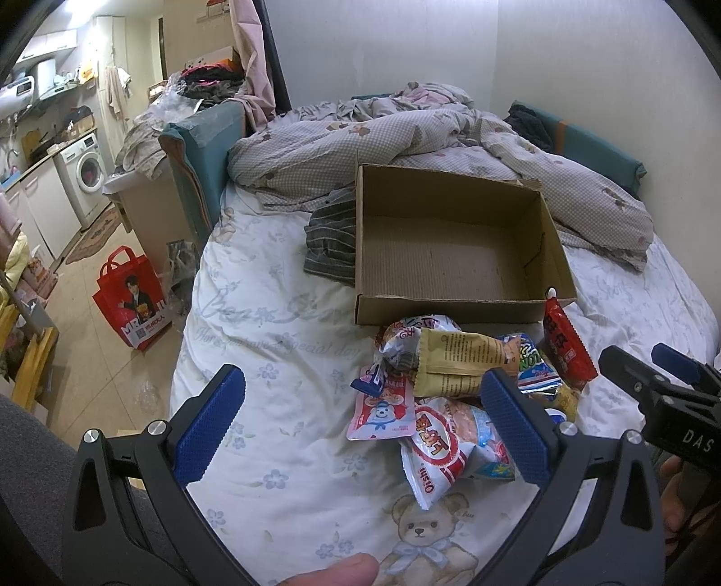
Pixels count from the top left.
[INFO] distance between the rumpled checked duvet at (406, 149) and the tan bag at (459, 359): 53.1 cm
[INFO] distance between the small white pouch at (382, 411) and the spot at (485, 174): 60.1 cm
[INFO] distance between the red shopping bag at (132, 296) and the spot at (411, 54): 184.3 cm
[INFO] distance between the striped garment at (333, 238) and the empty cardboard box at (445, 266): 16.8 cm
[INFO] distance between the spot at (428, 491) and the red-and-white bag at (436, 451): 3.4 cm
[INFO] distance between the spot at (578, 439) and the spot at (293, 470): 24.2 cm
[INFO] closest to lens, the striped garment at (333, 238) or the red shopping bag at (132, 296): The striped garment
